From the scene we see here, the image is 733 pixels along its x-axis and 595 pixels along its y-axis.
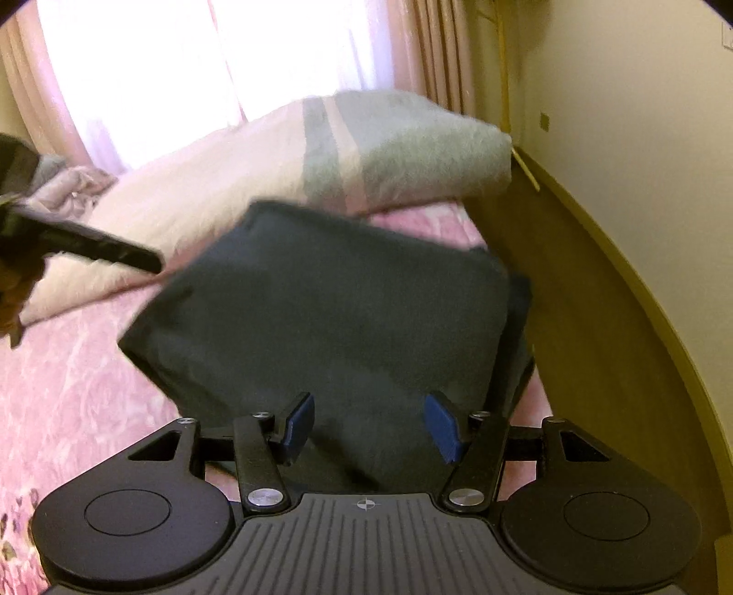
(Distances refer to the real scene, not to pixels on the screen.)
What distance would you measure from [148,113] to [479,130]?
1.66 meters

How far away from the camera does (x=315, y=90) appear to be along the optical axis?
139.4 cm

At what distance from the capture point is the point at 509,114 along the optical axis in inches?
57.58

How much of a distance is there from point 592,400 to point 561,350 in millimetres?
196

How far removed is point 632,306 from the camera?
3.156ft

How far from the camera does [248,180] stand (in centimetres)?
60.8

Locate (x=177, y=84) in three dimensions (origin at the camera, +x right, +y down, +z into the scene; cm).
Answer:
(-88.8, -115.3, 122.6)

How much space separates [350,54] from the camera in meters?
1.27

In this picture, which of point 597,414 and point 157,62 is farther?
point 157,62

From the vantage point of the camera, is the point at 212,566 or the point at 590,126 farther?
the point at 590,126

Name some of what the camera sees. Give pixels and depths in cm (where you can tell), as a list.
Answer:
- striped blanket [390, 156]: 55.0 cm
- dark grey folded garment [339, 311]

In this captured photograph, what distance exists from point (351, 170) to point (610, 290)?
3.596 feet

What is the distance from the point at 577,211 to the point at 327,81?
1.33 m

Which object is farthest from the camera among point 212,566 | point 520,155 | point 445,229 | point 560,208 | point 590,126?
point 520,155

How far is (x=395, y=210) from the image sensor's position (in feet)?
1.98

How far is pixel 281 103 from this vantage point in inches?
55.79

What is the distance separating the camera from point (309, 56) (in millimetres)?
1259

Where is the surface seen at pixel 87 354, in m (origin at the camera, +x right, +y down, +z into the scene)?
(-0.554, 0.078, 0.537)
